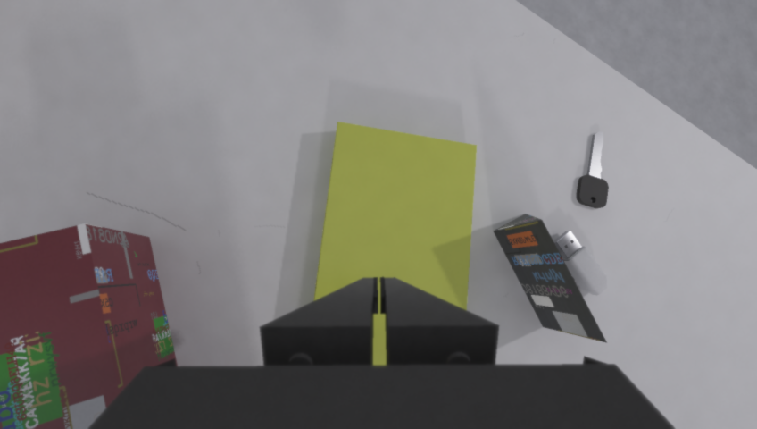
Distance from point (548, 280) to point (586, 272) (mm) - 42 mm
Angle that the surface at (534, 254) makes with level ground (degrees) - 90°
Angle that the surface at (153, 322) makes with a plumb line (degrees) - 0°
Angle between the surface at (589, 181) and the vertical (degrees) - 90°
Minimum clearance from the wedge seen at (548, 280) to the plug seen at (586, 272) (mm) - 6 mm
